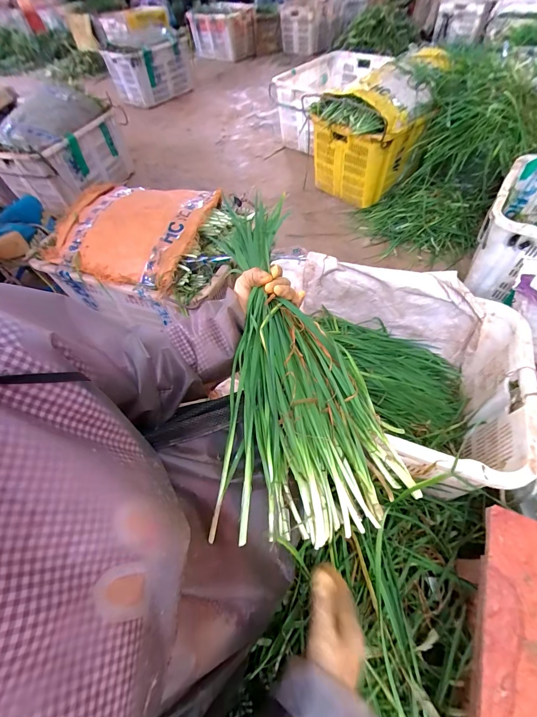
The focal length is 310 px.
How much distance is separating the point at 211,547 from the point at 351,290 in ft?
2.298

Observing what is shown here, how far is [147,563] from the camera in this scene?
250 millimetres

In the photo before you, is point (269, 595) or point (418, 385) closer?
point (269, 595)

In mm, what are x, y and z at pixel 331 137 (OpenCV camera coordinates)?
(273, -948, 1314)

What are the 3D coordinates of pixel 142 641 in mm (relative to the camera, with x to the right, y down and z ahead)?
(-98, 220, 239)

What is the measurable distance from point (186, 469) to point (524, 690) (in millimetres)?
486

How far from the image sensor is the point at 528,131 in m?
1.117

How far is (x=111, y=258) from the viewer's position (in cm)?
85.7

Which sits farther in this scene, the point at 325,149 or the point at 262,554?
the point at 325,149

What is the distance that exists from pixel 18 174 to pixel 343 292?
158.8cm

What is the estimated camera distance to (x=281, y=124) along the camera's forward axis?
1.811m

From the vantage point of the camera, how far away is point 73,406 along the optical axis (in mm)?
251

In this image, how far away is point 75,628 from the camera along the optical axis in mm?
202

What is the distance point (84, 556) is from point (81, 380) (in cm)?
13.1

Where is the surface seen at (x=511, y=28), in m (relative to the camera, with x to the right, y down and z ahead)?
(1.191, -1.614, 1.499)

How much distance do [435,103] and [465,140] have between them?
197 mm

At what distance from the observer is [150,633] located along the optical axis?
0.805 feet

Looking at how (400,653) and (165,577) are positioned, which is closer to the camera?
(165,577)

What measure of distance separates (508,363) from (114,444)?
81.0 centimetres

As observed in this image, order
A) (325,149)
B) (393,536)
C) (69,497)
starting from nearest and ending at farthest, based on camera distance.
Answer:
1. (69,497)
2. (393,536)
3. (325,149)

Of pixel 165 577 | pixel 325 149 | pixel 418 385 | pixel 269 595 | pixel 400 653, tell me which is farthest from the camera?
pixel 325 149

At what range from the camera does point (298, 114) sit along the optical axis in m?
1.581

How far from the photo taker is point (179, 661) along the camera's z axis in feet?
0.982
